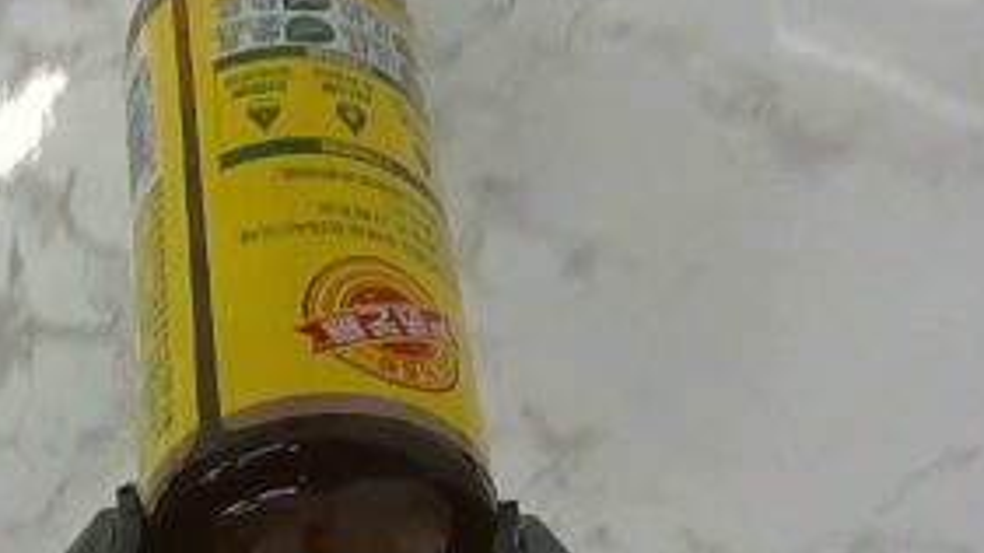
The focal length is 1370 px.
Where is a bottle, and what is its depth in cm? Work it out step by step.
Pixel: (316, 481)
Opposite edges: (147, 523), (492, 489)
Apparent size = √((492 − 147)² + (523 − 489)²) = 347 px
Physical size ≈ 3.4 cm
Distance from the camera = focal length × physical size / apparent size = 1370 × 3.4 / 347 = 13.4 cm
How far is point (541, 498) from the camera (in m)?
0.352
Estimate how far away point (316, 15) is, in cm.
17.7
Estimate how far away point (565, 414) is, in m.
0.343
